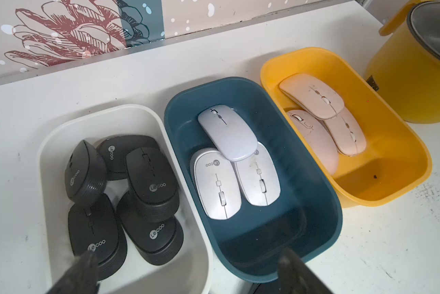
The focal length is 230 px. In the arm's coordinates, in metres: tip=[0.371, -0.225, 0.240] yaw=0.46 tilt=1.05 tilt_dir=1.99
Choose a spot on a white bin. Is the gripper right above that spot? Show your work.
White bin: at (59, 156)
Spot straight below the gripper: (175, 279)
Gap right in the picture ≈ -0.163 m
Gap up in the picture ≈ 0.134 m
Picture right, in the arm's axes = (cos(yaw), sin(yaw)) = (cos(0.46), sin(0.46)) = (0.896, 0.444)
Picture up, in the arm's axes = (-sin(yaw), cos(yaw)) = (-0.444, 0.896)
Move = gap right × picture right + gap up × picture up = -0.163 × (0.896, 0.444) + 0.134 × (-0.444, 0.896) = (-0.206, 0.048) m
New position = tip + move = (0.371, -0.225) + (-0.206, 0.048) = (0.165, -0.177) m
Length of the move = √((-0.206)² + 0.048²) = 0.212 m
Lined up (within 0.02 m)? 0.212 ≥ 0.02, so no
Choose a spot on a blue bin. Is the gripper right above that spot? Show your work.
Blue bin: at (322, 213)
Spot straight below the gripper: (175, 279)
Gap right in the picture ≈ 0.185 m
Gap up in the picture ≈ 0.066 m
Picture right, in the arm's axes = (cos(yaw), sin(yaw)) = (cos(0.46), sin(0.46)) = (0.896, 0.444)
Picture up, in the arm's axes = (-sin(yaw), cos(yaw)) = (-0.444, 0.896)
Move = gap right × picture right + gap up × picture up = 0.185 × (0.896, 0.444) + 0.066 × (-0.444, 0.896) = (0.136, 0.141) m
New position = tip + move = (0.371, -0.225) + (0.136, 0.141) = (0.507, -0.084) m
Length of the move = √(0.136² + 0.141²) = 0.196 m
Lined up (within 0.02 m)? 0.196 ≥ 0.02, so no
